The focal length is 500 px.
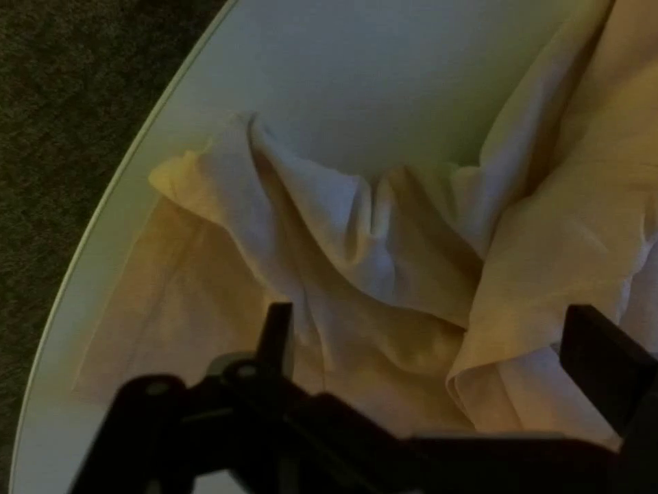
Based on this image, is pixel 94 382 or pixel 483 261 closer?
pixel 483 261

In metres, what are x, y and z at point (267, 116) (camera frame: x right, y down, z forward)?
(-0.026, -0.056, 0.215)

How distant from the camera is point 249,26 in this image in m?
0.20

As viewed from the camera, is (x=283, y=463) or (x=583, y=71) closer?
(x=283, y=463)

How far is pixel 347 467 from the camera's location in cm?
8.0

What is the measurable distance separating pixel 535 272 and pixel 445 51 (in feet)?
0.32

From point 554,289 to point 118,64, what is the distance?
862 mm

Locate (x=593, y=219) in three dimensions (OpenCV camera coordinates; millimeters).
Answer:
(104, -11, 198)

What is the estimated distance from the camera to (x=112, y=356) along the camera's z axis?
265 millimetres

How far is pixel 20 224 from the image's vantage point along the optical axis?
991 millimetres

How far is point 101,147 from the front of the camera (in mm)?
930

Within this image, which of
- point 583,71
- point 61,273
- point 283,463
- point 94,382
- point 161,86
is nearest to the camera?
point 283,463

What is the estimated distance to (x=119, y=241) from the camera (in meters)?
0.24

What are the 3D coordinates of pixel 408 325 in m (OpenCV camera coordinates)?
(0.039, 0.038, 0.245)

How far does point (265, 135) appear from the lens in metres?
0.20

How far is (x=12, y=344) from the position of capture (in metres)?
1.13

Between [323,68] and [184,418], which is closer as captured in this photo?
[184,418]

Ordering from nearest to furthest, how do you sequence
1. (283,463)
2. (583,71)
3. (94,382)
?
(283,463)
(583,71)
(94,382)

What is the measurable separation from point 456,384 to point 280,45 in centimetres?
17.2

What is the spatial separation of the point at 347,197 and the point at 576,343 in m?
0.10

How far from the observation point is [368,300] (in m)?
0.23

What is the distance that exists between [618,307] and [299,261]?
131mm

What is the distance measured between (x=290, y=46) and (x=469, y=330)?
0.14 m
